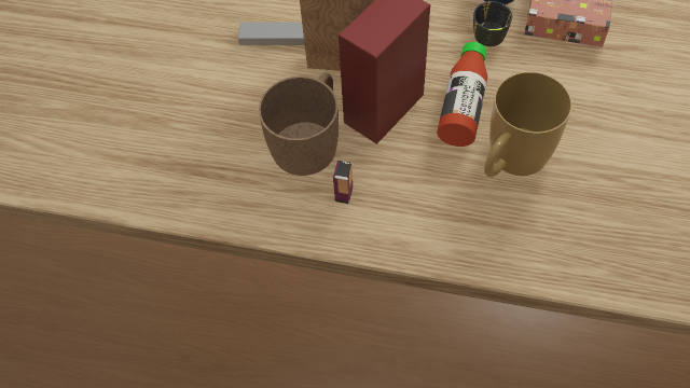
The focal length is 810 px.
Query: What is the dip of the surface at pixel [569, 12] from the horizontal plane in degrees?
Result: 0°
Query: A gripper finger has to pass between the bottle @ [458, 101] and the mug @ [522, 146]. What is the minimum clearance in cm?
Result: 1.5 cm
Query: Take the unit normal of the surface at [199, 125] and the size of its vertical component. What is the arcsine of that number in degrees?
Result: 90°
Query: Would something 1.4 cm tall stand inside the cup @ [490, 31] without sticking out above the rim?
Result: yes
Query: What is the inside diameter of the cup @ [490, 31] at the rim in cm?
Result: 4.5 cm
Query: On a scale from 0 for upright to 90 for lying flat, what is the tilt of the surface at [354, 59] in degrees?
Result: 0°
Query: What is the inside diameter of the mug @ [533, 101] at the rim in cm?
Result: 7.9 cm
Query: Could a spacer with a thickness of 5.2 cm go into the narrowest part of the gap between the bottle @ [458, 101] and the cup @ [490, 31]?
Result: no
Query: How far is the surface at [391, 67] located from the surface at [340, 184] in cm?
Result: 13.9 cm
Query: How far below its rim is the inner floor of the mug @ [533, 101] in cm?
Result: 9.5 cm
